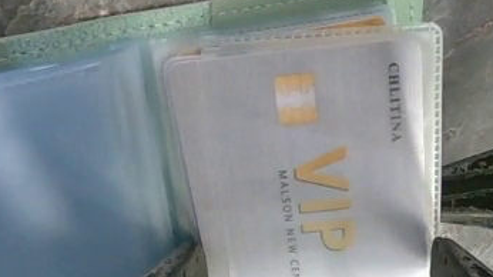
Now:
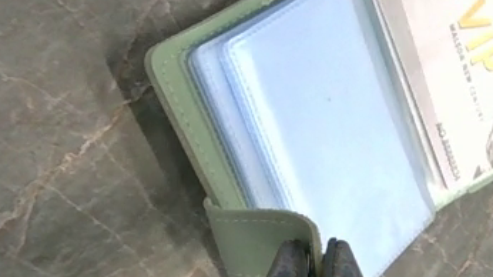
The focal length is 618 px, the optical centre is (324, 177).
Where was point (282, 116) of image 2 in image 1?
out of view
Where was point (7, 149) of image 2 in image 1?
out of view
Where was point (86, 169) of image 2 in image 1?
out of view
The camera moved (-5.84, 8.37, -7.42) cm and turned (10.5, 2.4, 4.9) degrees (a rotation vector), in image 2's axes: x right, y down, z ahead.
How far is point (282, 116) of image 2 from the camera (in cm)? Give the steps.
Match in image 1: out of view, so can't triangulate
Estimated depth ≈ 17.7 cm
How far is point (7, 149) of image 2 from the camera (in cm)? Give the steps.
Match in image 1: out of view, so can't triangulate
Estimated depth ≈ 14.5 cm
